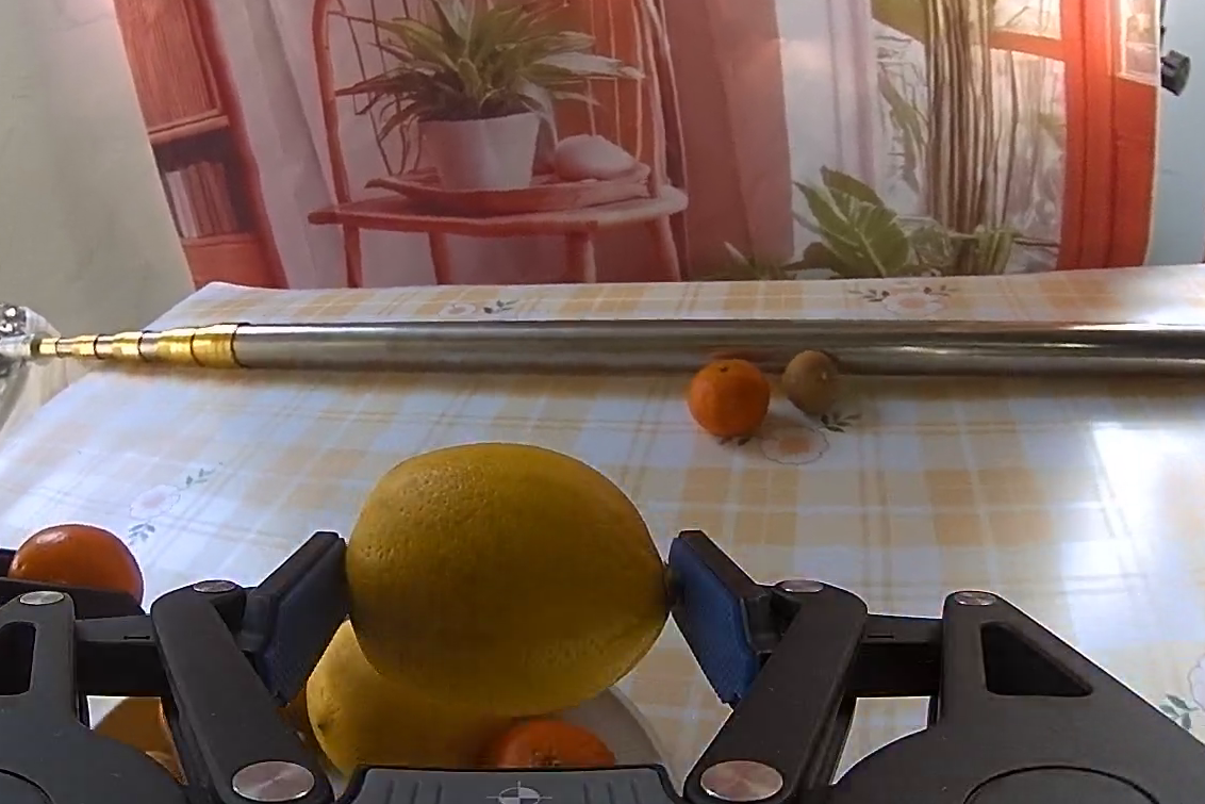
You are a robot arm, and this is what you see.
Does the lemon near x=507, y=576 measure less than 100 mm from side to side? Yes
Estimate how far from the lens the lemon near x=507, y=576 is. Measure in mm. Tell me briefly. 121 mm.
